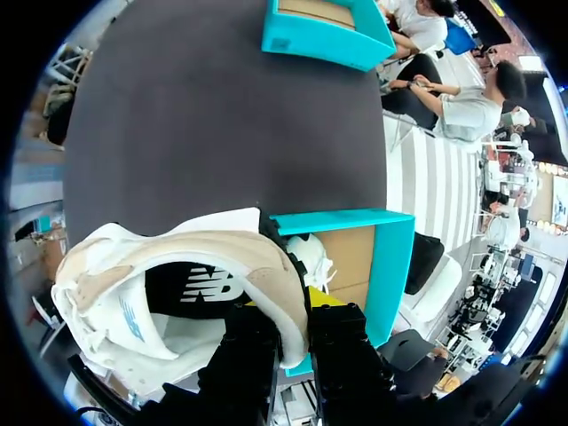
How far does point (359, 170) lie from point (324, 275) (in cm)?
26.7

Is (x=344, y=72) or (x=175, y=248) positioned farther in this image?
(x=344, y=72)

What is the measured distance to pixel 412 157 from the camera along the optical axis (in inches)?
57.54

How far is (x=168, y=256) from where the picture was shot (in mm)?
71

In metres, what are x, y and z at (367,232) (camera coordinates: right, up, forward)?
(0.188, -0.036, 0.468)

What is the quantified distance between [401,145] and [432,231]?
108.2cm

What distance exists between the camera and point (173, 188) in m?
0.326

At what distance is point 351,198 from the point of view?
0.443m

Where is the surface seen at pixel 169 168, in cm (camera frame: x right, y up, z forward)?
(-26.4, 10.5, 31.6)

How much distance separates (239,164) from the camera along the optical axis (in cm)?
35.9

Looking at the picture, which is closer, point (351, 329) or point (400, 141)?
point (351, 329)

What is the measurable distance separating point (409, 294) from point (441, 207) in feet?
4.998

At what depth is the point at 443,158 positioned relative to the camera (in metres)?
1.624

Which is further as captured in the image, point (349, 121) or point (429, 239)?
point (429, 239)

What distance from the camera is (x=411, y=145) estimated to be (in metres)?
1.438

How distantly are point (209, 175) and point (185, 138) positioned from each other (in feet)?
0.333

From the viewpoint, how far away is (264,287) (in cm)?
7.8
